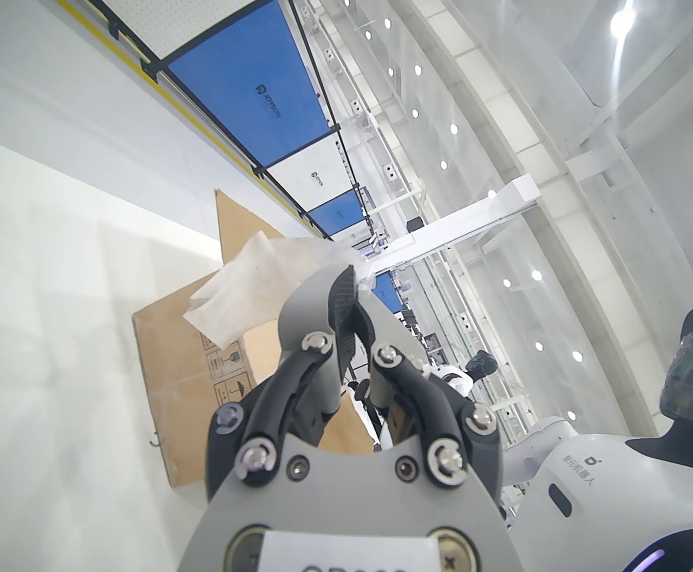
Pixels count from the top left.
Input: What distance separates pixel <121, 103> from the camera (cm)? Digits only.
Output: 134
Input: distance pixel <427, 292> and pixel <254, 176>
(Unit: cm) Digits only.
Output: 507
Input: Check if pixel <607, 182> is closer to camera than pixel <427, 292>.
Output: Yes.
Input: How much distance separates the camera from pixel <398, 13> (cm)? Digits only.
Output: 437
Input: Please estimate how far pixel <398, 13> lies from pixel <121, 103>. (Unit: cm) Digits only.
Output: 538
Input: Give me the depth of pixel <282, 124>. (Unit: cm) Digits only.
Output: 259
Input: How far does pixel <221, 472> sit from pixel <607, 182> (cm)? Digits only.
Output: 501
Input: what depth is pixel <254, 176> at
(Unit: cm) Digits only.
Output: 288
